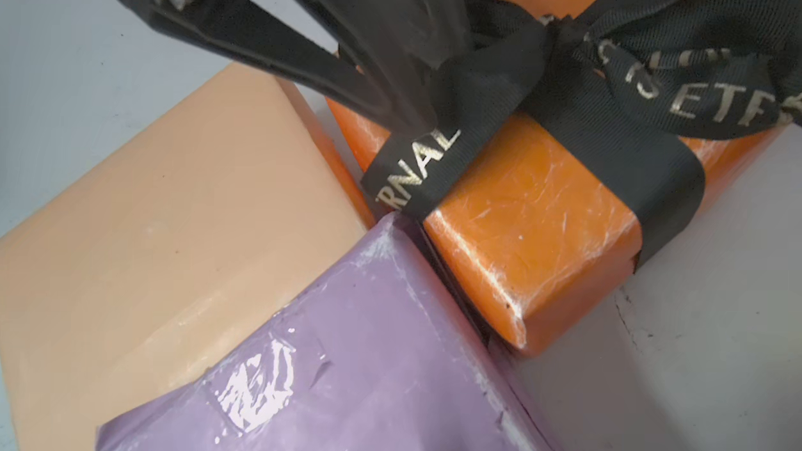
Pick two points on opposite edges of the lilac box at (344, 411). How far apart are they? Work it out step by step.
True size ≈ 14.4 cm
Edge pixels: (131, 411), (527, 411)
Size in the image = 527 - 131 = 396 px
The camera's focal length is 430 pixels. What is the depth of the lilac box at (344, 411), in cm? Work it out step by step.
Depth = focal length × true size / size in the image = 430 × 14.4 / 396 = 15.6 cm
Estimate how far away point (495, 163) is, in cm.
15.9
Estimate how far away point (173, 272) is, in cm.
18.8
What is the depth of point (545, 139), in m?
0.16
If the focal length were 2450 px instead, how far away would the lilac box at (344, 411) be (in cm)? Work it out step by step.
Depth = focal length × true size / size in the image = 2450 × 14.4 / 396 = 89.1 cm
